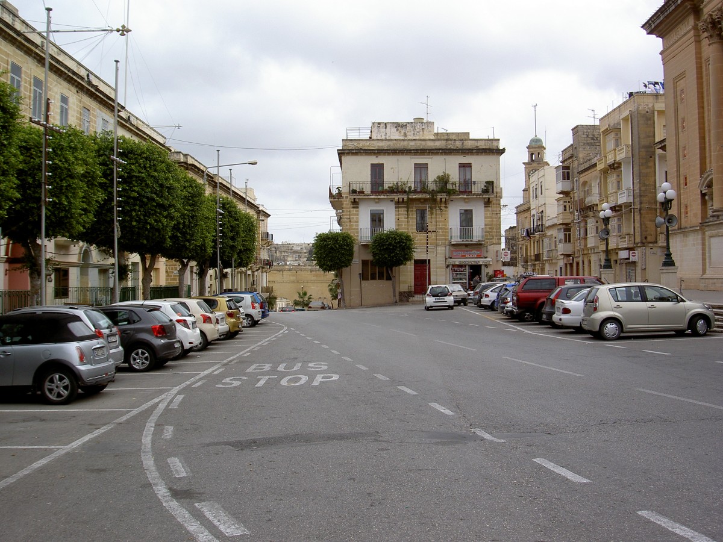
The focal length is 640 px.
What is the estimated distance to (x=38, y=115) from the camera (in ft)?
95.0

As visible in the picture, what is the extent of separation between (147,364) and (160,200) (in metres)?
13.5

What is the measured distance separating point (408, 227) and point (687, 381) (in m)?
46.4

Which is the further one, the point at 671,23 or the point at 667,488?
the point at 671,23

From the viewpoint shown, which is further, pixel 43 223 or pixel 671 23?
pixel 671 23

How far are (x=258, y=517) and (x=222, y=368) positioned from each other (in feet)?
35.7

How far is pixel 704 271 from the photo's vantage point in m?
32.3

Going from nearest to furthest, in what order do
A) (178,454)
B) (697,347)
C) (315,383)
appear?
1. (178,454)
2. (315,383)
3. (697,347)

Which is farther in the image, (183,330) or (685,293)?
(685,293)

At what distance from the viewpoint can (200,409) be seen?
9.95m

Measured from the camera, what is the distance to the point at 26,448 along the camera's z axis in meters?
7.75

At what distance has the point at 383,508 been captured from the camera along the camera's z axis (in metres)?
5.07

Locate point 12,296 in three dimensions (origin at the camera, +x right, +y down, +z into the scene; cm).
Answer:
(-1317, 97, 2431)

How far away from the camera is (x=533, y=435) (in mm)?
7449

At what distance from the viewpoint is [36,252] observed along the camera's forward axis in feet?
69.8

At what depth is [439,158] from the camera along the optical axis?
57.2m

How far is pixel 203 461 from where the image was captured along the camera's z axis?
6750 millimetres

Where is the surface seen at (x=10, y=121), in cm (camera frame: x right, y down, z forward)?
(-866, -368, 1588)

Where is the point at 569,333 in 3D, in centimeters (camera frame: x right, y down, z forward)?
(729, 221, 2258)

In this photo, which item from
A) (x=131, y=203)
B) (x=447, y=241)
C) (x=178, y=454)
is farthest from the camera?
(x=447, y=241)

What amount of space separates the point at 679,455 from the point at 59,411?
9025 millimetres

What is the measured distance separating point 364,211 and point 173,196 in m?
30.1

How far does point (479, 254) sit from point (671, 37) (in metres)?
24.9
